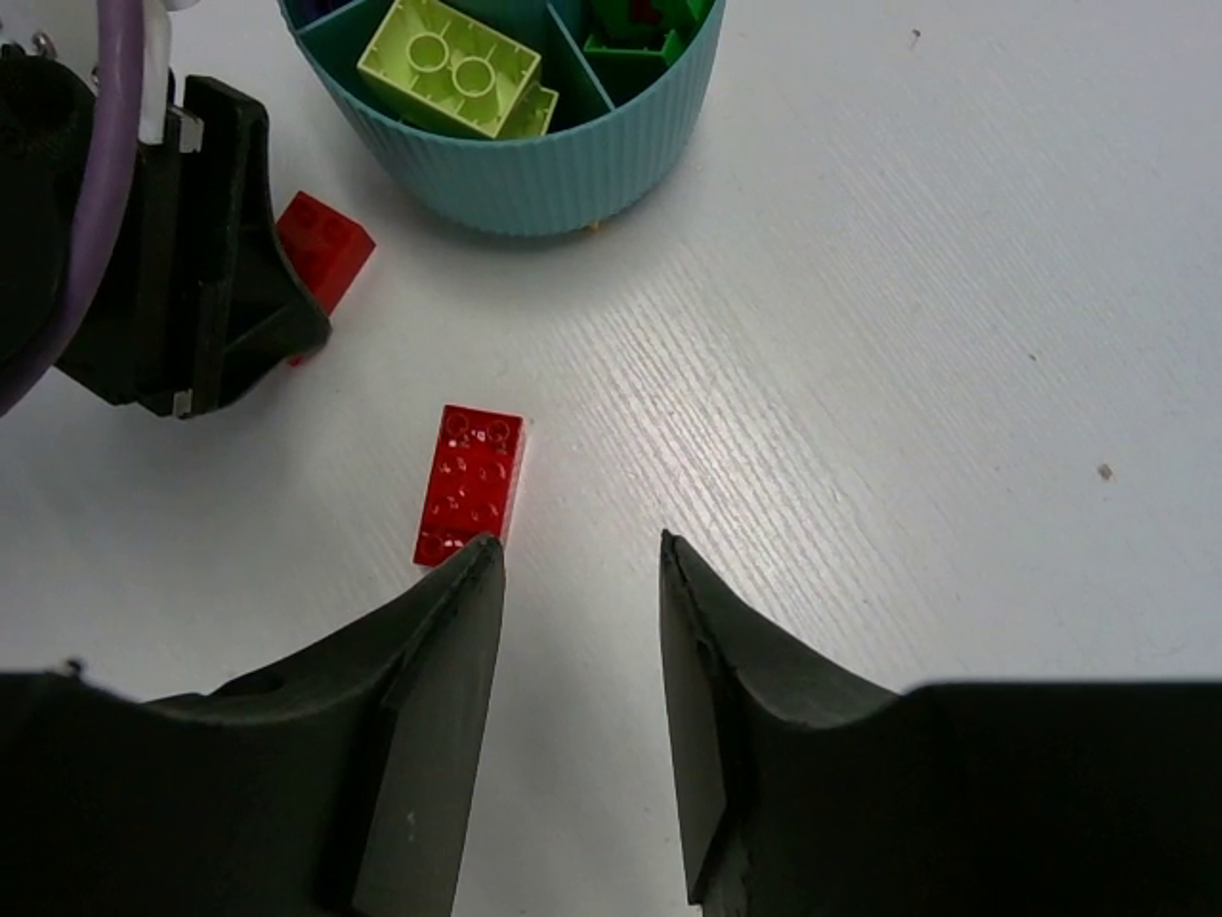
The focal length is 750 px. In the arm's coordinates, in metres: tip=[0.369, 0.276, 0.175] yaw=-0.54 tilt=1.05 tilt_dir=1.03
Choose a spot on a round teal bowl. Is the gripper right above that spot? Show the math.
Round teal bowl: at (558, 182)
Going straight down, the gripper lands at: (595, 573)
Offset right in the image ≈ -0.013 m
Offset up in the image ≈ 0.129 m
Image right, in the arm's axes = (cos(yaw), sin(yaw)) = (cos(-0.54), sin(-0.54)) = (0.858, -0.514)
Image up, in the arm's axes = (-sin(yaw), cos(yaw)) = (0.514, 0.858)
Move = offset right · image right + offset up · image up = -0.013 · (0.858, -0.514) + 0.129 · (0.514, 0.858) = (0.055, 0.117) m
New position = tip + move = (0.369, 0.276) + (0.055, 0.117) = (0.424, 0.393) m
Distance to move = √(0.055² + 0.117²) = 0.129 m
Lined up (within 0.02 m)? 0.129 ≥ 0.02, so no
